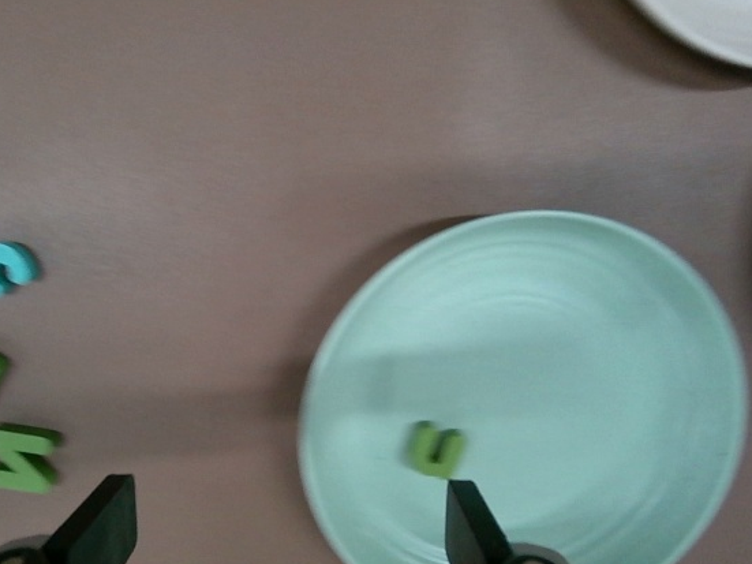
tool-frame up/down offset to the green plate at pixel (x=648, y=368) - up: 2.5 cm
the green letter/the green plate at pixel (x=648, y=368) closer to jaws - the green letter
